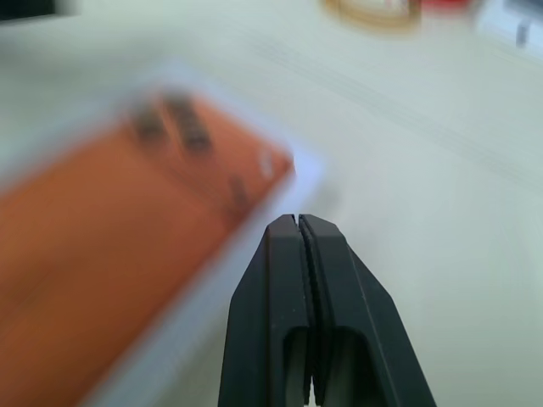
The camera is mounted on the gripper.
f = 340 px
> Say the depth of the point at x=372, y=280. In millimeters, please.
68 mm
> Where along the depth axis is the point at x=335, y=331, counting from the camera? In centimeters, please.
5.8 cm
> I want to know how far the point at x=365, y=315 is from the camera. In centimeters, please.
6.0 cm
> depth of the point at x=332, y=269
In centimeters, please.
6.8 cm
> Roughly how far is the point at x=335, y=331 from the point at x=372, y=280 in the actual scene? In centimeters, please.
1.5 cm
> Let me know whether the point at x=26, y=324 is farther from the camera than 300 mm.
No
